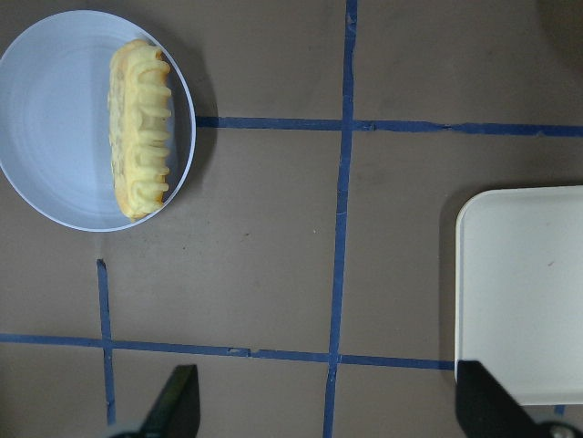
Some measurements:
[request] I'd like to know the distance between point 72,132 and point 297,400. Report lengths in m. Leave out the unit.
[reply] 0.356
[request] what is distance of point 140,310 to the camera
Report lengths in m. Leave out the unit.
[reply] 0.448
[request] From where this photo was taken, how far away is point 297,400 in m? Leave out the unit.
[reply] 0.451
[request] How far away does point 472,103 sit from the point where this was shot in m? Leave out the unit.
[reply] 0.383
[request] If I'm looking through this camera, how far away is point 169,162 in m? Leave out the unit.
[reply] 0.407
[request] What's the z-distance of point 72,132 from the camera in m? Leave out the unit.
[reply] 0.415
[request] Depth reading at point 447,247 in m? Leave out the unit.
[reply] 0.409
